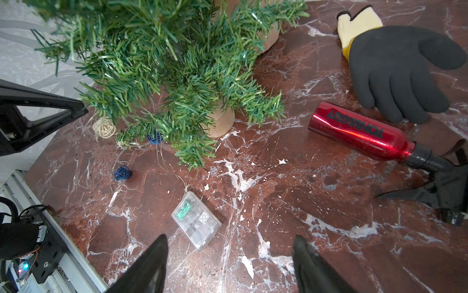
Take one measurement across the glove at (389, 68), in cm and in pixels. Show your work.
True size ≈ 14.3 cm
Edge pixels: (374, 106), (407, 26)
Apparent size = sqrt((407 - 374)^2 + (106 - 26)^2) = 87 px
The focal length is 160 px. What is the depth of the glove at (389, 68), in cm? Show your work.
Distance from the camera = focal length * true size / apparent size = 160 * 14.3 / 87 = 26.3 cm
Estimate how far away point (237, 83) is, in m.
0.207
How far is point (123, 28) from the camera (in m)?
0.146
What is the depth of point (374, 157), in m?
0.226
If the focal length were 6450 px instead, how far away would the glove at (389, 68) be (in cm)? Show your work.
Distance from the camera = focal length * true size / apparent size = 6450 * 14.3 / 87 = 1060.2 cm
